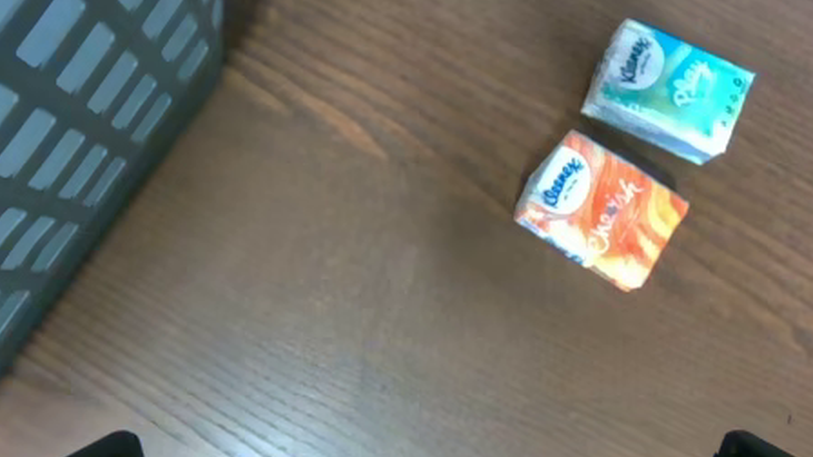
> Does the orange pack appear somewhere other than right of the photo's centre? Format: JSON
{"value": "no"}
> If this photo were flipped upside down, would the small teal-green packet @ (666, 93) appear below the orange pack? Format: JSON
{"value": "yes"}
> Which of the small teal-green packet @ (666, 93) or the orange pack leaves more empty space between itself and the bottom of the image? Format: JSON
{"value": "the small teal-green packet"}
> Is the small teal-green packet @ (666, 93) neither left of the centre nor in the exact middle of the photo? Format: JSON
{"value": "yes"}
